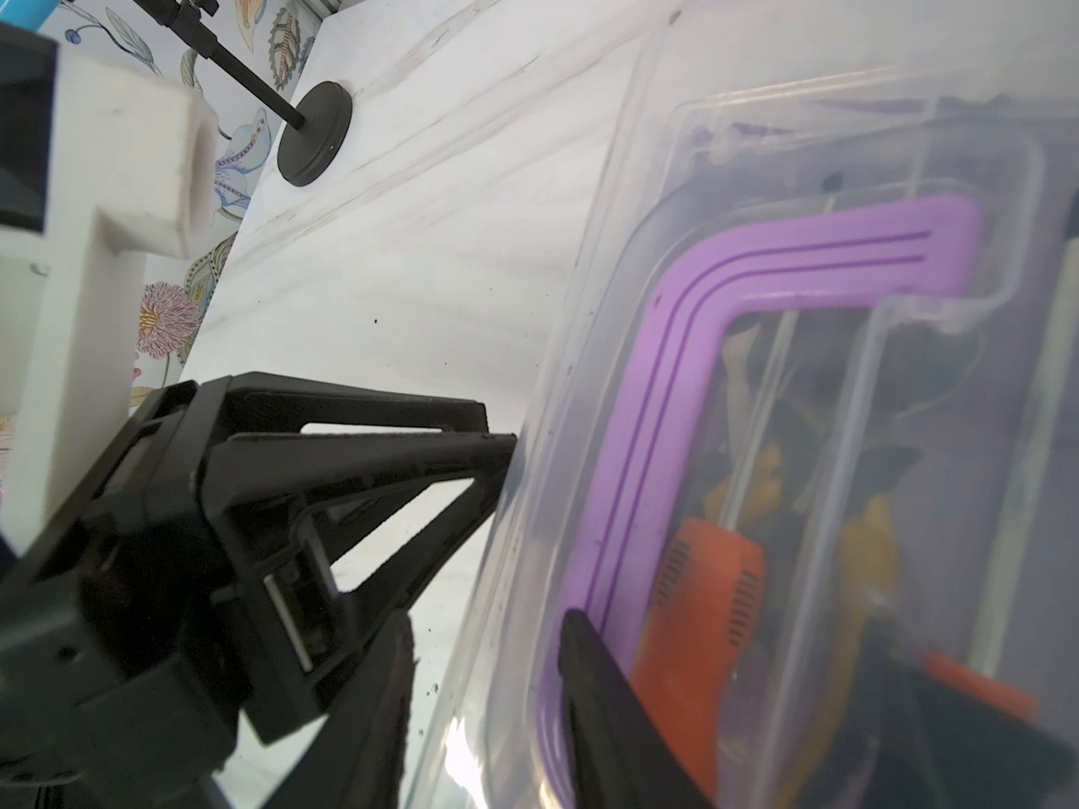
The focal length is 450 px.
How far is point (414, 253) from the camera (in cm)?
35.9
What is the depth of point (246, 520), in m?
0.094
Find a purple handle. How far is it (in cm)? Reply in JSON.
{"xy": [858, 257], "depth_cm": 7.9}
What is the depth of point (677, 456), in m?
0.096
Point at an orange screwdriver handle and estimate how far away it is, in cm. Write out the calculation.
Location: (705, 605)
Opposite edges: (640, 643), (733, 665)
Span in the image = √((733 - 640)² + (665 - 643)²) = 96 px
Real span ≈ 1.8 cm
Distance = focal length × real span / span in the image = 450 × 1.8 / 96 = 8.4 cm
